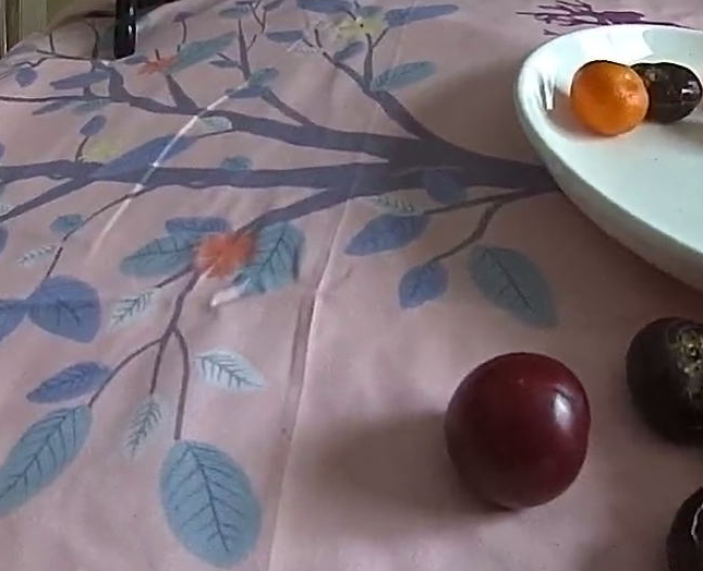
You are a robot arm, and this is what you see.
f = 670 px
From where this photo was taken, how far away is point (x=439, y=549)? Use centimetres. Point (x=439, y=549) sits about 16.3 centimetres away.
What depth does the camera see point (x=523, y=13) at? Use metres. I'd estimate 0.439 metres.
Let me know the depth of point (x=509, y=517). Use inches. Point (x=509, y=517) sits about 6.6 inches away.
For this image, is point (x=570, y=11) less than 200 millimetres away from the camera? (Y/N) N
